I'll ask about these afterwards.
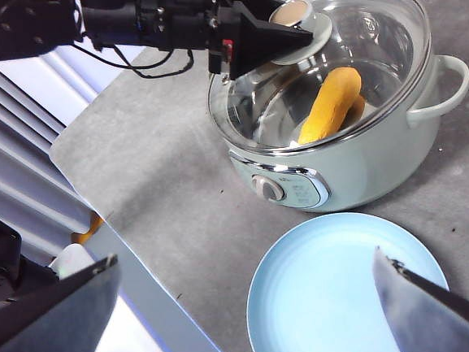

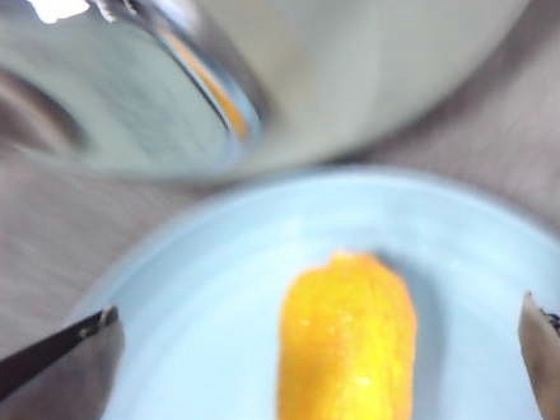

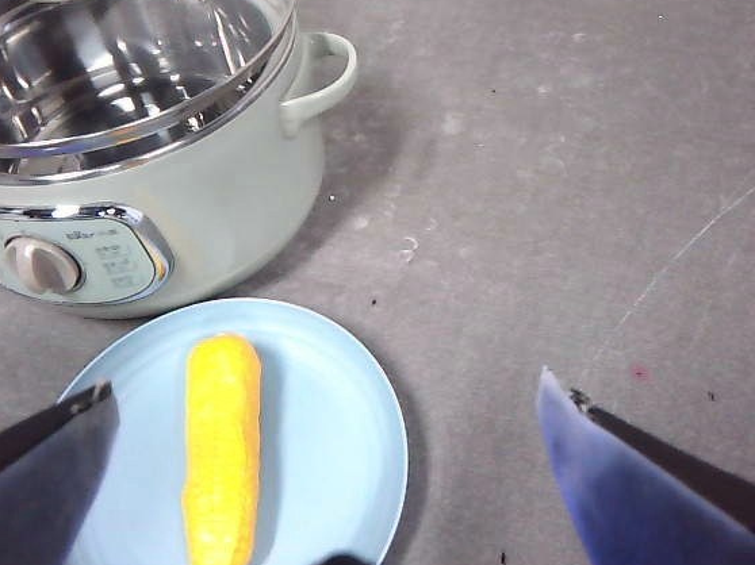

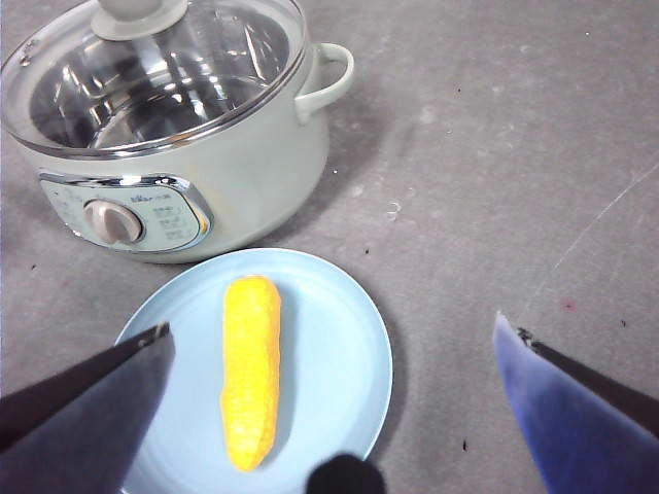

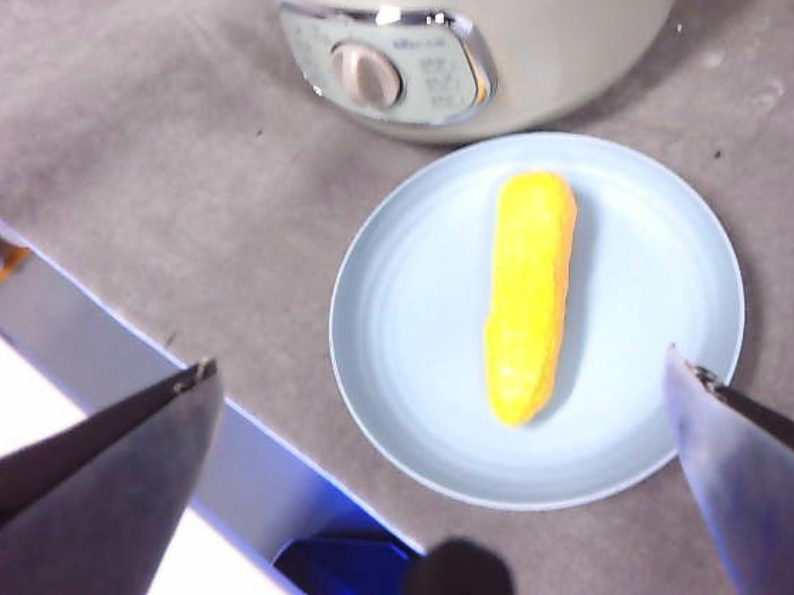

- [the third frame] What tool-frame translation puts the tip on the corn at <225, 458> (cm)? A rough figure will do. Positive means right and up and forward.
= -5, -12, +13
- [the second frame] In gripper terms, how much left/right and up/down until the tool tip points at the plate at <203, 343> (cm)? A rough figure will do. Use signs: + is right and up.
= -4, -4
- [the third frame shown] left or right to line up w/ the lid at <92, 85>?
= left
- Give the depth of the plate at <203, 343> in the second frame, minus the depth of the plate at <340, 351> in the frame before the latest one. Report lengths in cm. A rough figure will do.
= -14
